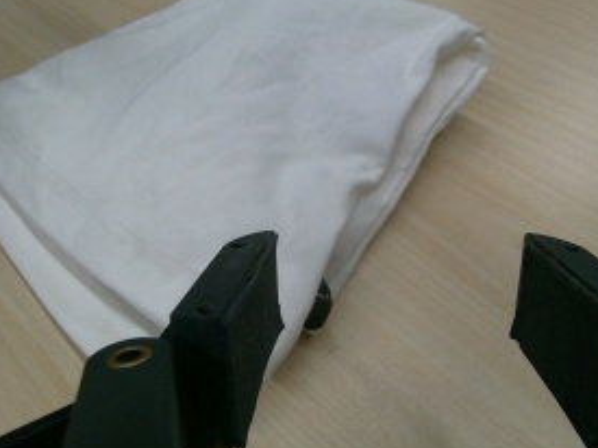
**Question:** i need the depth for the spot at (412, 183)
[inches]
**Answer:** Estimated at 7.8 in.

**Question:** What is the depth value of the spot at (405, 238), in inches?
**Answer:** 7.1 in.

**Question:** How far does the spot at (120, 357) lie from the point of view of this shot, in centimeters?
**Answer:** 6.9 cm or so.

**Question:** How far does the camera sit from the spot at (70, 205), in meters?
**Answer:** I'd estimate 0.177 m.

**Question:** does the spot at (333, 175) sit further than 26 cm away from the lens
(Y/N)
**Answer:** N

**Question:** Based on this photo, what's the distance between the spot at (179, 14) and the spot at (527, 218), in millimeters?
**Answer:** Approximately 187 mm.

